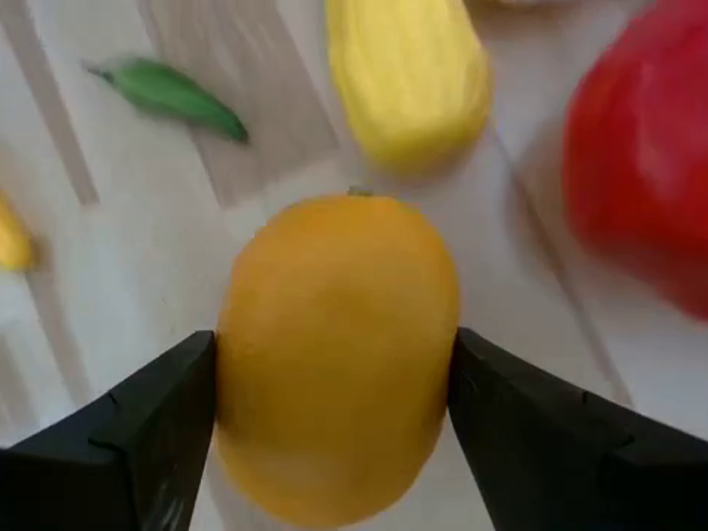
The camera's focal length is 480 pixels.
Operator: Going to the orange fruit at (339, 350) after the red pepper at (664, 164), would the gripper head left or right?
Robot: Left.
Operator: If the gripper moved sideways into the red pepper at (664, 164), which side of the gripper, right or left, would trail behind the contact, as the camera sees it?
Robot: Left.
